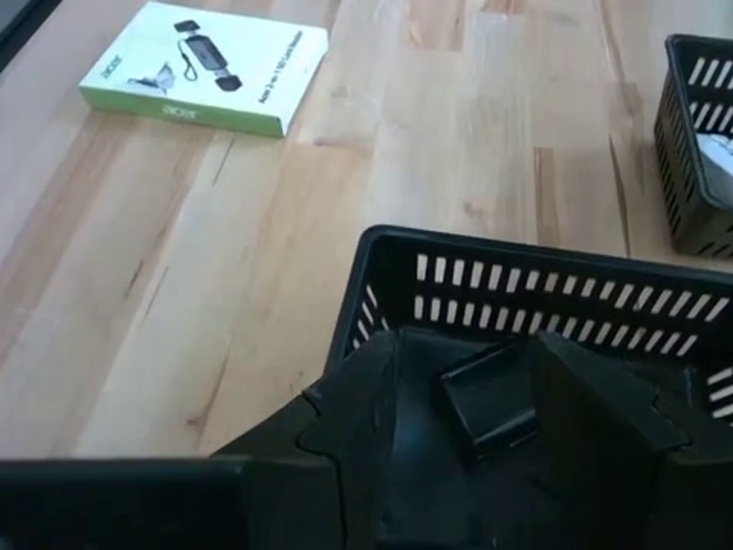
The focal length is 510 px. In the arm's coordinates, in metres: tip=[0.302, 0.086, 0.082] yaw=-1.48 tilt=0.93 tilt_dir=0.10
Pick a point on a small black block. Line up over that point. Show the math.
Small black block: pixel (486, 407)
Where the gripper would land: (464, 445)
Error right in the image ~ 0.007 m
Error up in the image ~ 0.011 m
Image right, in the arm's axes = (cos(yaw), sin(yaw)) = (cos(-1.48), sin(-1.48)) = (0.091, -0.996)
Image up, in the arm's axes = (-sin(yaw), cos(yaw)) = (0.996, 0.091)
Move = error right * image right + error up * image up = 0.007 * (0.091, -0.996) + 0.011 * (0.996, 0.091) = (0.012, -0.006) m
Goal = tip + move = (0.302, 0.086) + (0.012, -0.006) = (0.314, 0.080) m
Distance to move = sqrt(0.012**2 + (-0.006)**2) = 0.013 m
Already lined up (within 0.02 m)? 0.013 < 0.02, so yes
